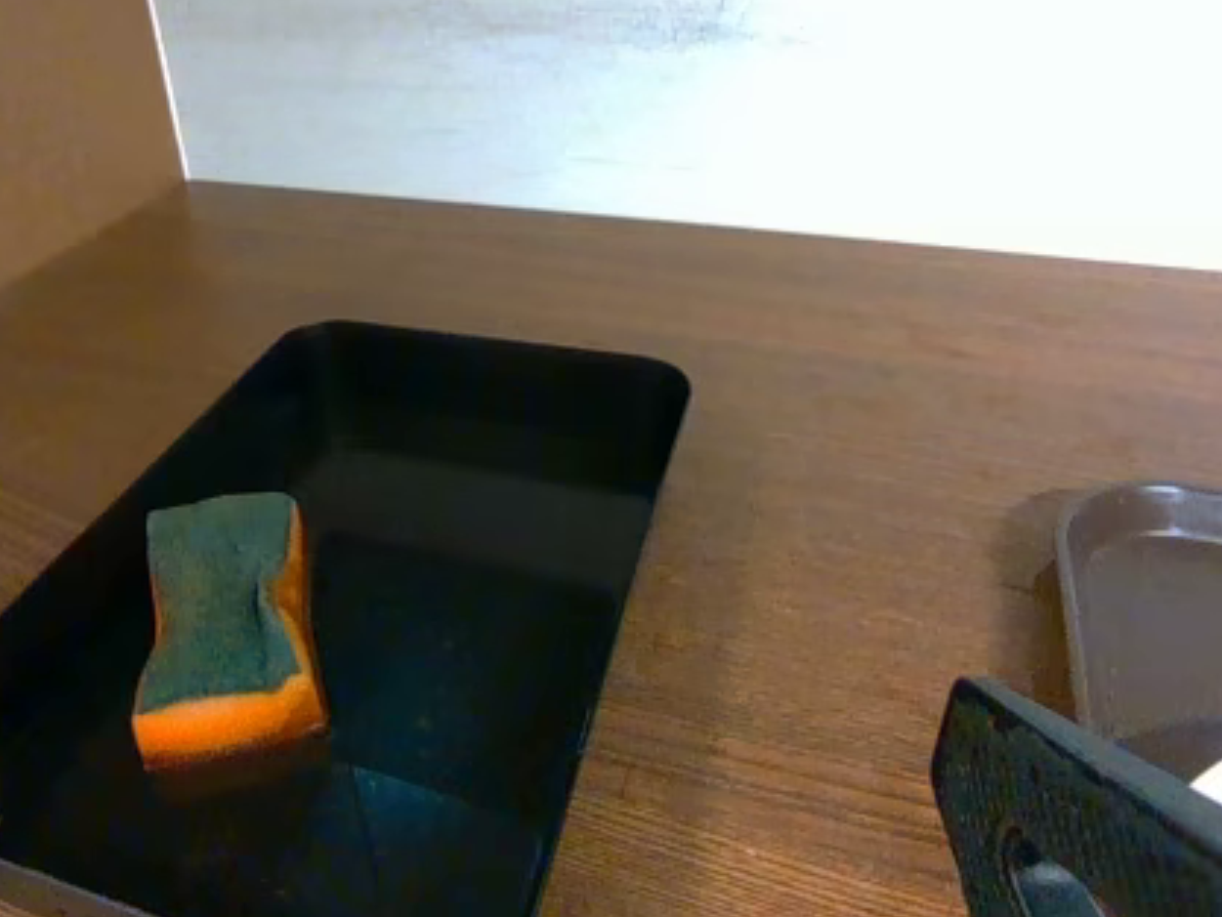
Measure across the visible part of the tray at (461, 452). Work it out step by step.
Physical size ~ 18.5 cm
Edge pixels: (76, 540), (596, 694)
Size in the image = sqrt((596 - 76)**2 + (694 - 540)**2) = 542 px
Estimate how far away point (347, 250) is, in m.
0.630
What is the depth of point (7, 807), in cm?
28.7
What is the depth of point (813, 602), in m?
0.339
